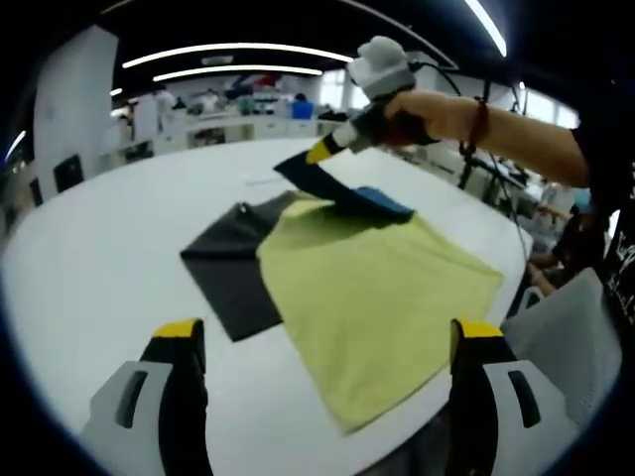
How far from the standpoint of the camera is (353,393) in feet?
0.502

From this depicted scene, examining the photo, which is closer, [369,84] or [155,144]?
[369,84]

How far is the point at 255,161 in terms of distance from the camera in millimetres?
690

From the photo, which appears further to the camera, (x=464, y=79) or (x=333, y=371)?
(x=464, y=79)

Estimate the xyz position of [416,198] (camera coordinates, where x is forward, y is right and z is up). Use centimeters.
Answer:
(54.4, 25.0, 9.9)

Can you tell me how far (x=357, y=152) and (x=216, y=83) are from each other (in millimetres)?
6656

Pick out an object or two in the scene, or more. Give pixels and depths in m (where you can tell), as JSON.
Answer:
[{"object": "dark grey template", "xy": [223, 263], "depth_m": 0.274}, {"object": "yellow-green garment", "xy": [382, 297], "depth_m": 0.254}, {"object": "grey chair", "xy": [571, 327]}]

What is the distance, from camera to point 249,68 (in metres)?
4.473

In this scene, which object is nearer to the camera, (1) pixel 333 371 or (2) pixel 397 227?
(1) pixel 333 371

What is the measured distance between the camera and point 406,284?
27.6 cm

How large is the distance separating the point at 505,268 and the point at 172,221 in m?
0.693

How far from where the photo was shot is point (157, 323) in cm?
17.3

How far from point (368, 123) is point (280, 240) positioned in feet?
0.706

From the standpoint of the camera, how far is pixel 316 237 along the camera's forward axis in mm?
343

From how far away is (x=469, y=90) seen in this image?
2979 mm

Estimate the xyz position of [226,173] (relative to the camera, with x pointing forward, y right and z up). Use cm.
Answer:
(57.9, -30.5, 18.9)

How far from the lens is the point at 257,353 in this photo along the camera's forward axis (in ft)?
0.585

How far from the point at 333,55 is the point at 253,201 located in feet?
19.088
